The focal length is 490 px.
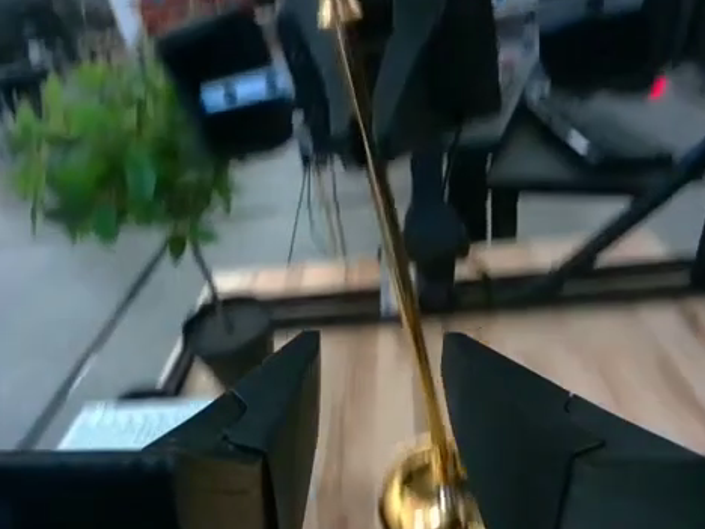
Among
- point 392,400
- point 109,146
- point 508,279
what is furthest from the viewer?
point 508,279

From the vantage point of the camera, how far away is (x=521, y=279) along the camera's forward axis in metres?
0.743

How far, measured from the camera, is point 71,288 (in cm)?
265.5

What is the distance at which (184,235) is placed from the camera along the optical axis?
471mm

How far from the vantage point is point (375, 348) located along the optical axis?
2.235ft

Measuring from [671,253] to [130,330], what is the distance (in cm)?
217.6

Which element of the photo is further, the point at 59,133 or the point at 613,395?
the point at 613,395

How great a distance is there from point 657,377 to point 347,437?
1.203ft

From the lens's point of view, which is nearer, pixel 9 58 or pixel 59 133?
pixel 59 133

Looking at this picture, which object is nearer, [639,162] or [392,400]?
[392,400]

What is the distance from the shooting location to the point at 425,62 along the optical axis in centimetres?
14.4

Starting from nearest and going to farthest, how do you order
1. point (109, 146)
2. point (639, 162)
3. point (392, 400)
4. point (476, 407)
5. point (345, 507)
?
point (476, 407) → point (109, 146) → point (345, 507) → point (392, 400) → point (639, 162)

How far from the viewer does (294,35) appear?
0.570 feet

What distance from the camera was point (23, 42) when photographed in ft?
11.235

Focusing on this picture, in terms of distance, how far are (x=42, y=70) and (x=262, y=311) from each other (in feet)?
12.946

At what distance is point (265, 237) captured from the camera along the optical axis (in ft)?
9.278

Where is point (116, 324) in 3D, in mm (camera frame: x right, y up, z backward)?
(-1137, -291, -2305)

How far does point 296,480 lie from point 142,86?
0.413 metres

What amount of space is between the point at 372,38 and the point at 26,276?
331.2 cm

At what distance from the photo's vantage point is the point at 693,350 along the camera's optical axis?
59.5 centimetres

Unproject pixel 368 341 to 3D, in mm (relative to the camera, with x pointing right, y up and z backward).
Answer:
(22, -109, -696)

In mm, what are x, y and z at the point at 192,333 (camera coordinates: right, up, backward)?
(-208, -90, -623)

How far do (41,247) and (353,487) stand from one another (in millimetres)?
3359
